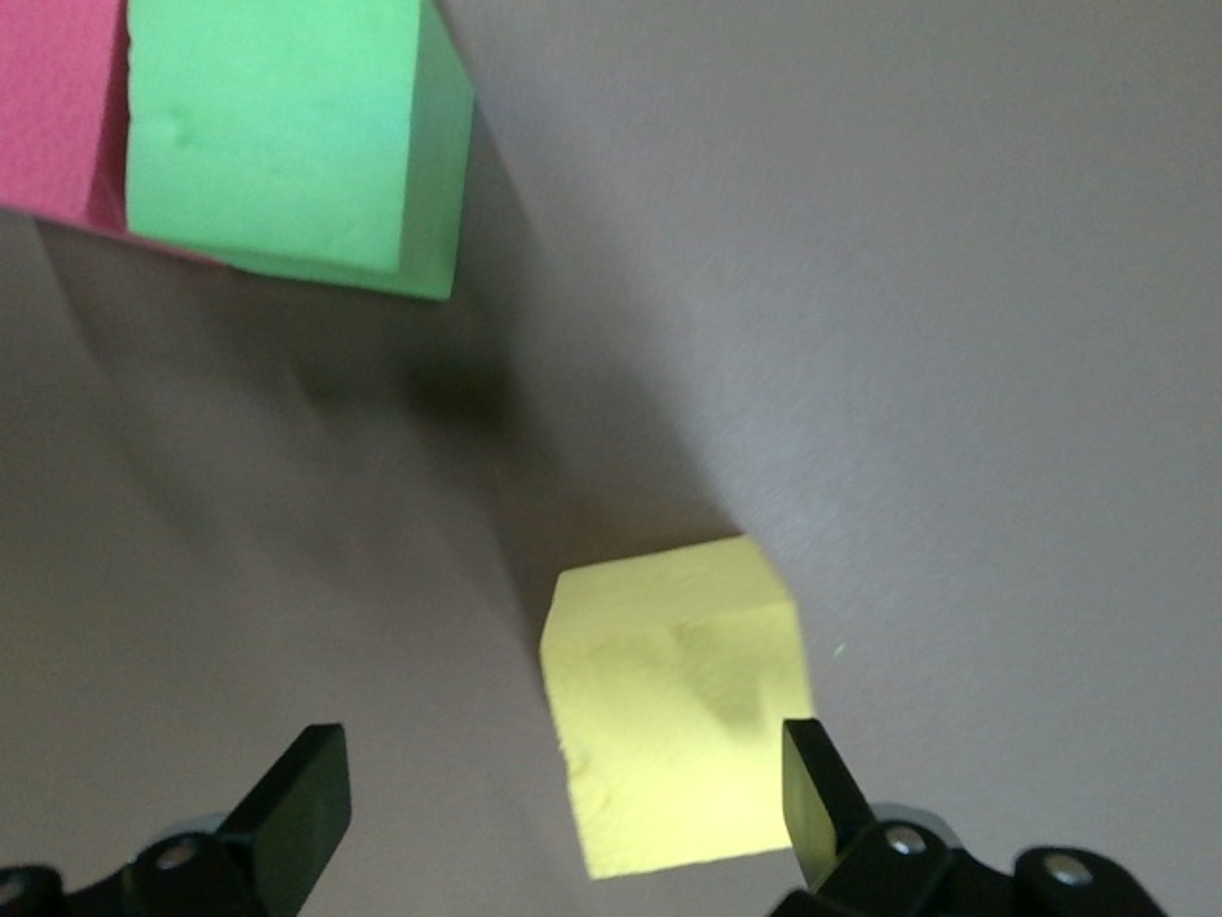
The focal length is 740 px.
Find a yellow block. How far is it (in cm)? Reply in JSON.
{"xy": [669, 698], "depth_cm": 15.9}
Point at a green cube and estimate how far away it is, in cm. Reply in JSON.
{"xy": [287, 134], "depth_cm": 14.9}
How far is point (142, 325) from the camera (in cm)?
21.6
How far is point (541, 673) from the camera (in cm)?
22.6
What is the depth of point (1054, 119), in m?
0.204
